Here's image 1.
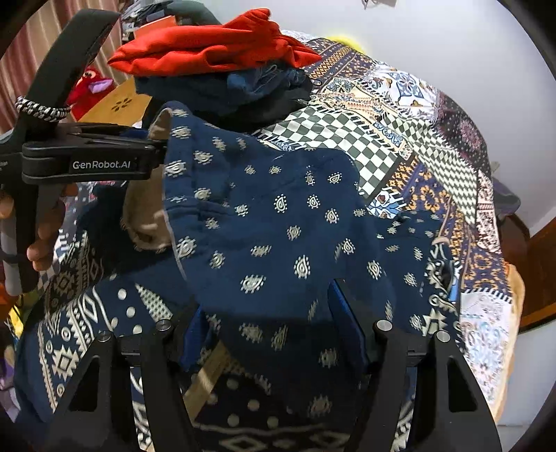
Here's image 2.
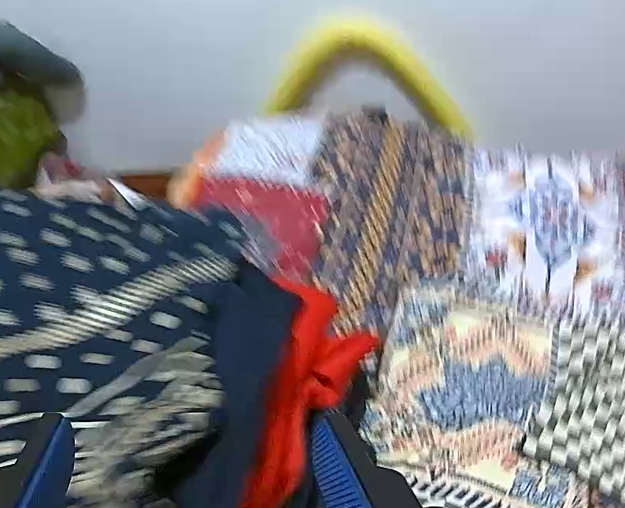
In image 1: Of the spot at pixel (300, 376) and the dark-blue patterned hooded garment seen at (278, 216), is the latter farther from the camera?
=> Yes.
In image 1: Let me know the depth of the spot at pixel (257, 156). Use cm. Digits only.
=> 14.7
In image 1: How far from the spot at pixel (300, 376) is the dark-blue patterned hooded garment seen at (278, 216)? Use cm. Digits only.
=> 9.4
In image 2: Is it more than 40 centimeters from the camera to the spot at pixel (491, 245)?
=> Yes.
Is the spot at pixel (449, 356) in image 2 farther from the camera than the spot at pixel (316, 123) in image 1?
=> Yes.
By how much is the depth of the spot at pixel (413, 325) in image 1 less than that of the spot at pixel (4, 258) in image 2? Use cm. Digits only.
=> 11.2
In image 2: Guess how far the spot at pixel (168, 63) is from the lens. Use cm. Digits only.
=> 129.5
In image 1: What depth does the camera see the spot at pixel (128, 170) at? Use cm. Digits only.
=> 9.7
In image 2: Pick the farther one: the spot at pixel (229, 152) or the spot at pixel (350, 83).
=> spot at pixel (350, 83)
